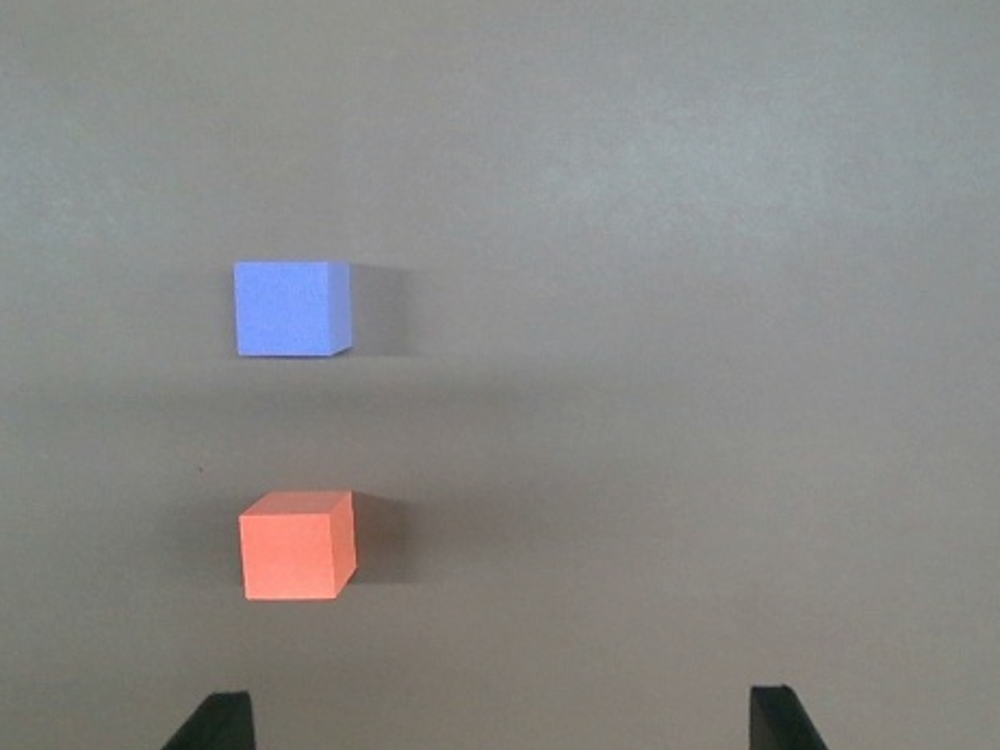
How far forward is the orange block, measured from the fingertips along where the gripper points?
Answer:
39.3 cm
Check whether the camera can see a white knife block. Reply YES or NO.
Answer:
NO
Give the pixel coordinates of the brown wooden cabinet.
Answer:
I can't find the brown wooden cabinet in this picture.
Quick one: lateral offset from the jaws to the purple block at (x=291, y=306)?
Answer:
left by 15.5 cm
